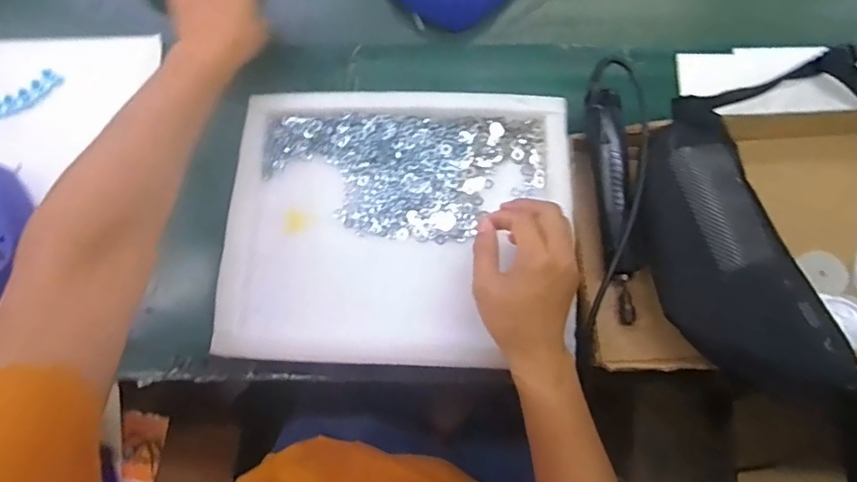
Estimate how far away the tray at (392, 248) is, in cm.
55.7
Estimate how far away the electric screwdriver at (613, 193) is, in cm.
54.4
